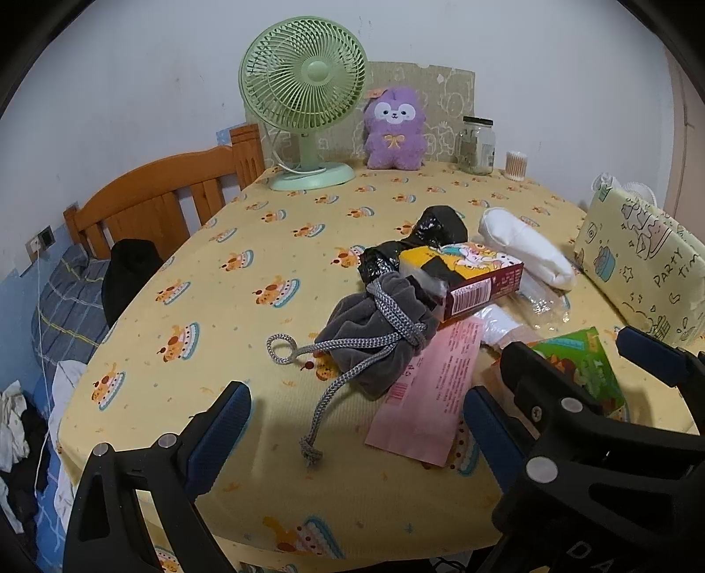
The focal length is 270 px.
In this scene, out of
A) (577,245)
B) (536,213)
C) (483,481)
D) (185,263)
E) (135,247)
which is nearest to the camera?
(483,481)

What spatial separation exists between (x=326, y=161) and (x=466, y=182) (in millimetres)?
359

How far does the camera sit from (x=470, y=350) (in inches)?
5.39

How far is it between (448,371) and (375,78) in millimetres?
681

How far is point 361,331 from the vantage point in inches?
4.89

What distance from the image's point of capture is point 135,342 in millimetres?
169

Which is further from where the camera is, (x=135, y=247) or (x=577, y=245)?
(x=135, y=247)

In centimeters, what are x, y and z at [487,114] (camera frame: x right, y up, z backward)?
(34.8, 50.9, -51.4)

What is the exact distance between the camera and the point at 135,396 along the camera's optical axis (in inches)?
5.11

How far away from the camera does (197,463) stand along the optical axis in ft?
0.201

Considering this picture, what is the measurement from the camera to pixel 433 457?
0.104m

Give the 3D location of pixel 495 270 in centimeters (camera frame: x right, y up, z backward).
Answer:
(8.3, 2.2, -14.5)

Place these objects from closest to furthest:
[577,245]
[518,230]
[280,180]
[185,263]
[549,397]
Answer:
[549,397], [518,230], [577,245], [185,263], [280,180]

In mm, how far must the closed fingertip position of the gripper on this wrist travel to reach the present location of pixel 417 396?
31

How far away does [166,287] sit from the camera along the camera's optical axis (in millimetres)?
229

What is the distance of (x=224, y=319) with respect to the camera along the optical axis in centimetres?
18.7

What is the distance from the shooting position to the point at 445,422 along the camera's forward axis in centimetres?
11.2

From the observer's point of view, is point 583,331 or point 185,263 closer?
point 583,331

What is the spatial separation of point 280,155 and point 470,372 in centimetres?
69.1

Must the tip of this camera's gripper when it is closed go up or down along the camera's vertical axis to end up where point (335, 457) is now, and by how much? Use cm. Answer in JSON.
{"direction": "down", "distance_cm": 3.3}

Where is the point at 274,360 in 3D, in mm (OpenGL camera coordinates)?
(-48, -31, -156)

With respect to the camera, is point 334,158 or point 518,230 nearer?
point 518,230

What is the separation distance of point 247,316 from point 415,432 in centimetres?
14.1

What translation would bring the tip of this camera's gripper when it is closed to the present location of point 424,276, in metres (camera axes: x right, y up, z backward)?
(0.038, 0.052, -0.014)

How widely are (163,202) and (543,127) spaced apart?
114.6 centimetres

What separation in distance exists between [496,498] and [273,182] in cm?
55.5

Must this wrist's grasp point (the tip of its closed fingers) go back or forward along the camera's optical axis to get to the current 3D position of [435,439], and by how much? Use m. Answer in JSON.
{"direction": "back", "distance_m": 0.022}
